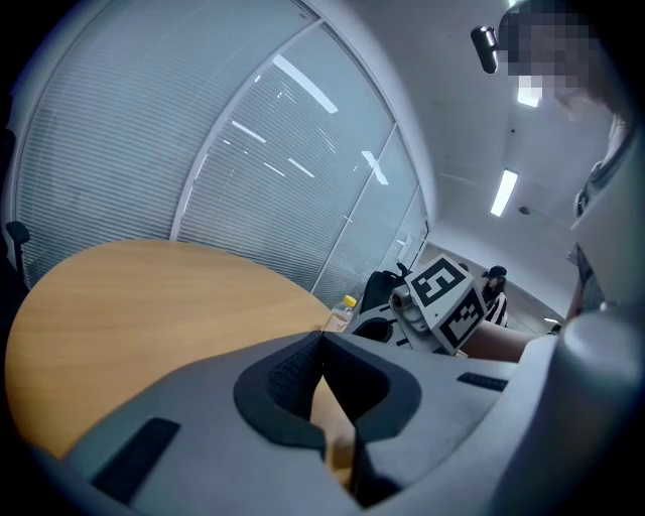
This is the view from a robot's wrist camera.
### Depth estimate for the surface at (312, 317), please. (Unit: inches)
Roughly 22.9 inches.

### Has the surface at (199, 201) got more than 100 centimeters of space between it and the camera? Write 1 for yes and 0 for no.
0

